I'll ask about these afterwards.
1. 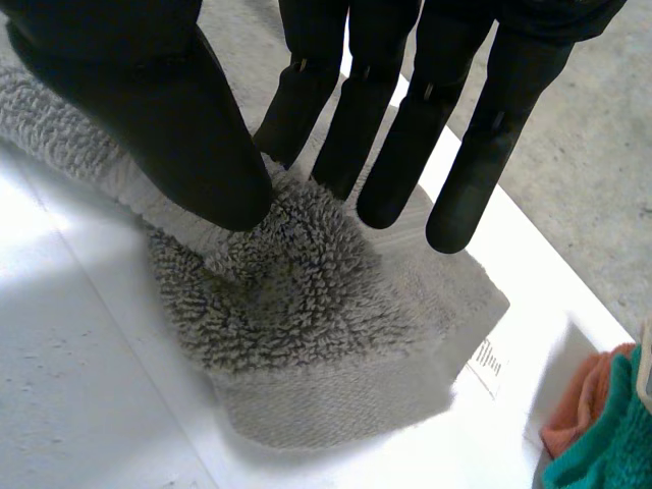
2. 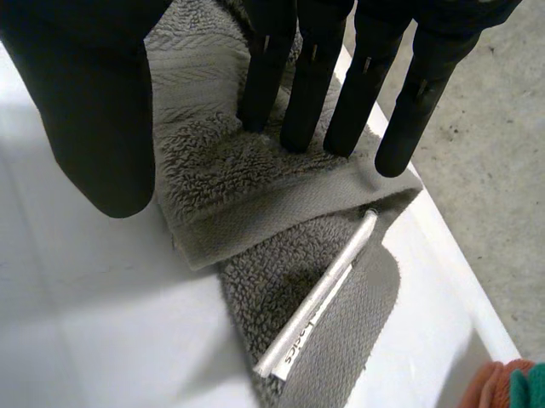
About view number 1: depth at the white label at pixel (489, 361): 248 mm
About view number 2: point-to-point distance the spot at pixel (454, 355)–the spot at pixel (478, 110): 364 mm
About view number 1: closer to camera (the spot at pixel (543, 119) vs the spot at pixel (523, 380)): the spot at pixel (523, 380)
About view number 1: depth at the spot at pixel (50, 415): 106 mm
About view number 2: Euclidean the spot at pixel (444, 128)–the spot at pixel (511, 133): 86 mm
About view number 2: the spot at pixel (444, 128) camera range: 513 mm
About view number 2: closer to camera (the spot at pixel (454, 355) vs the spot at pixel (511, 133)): the spot at pixel (454, 355)
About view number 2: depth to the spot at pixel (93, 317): 98 mm
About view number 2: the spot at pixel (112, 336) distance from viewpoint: 99 mm
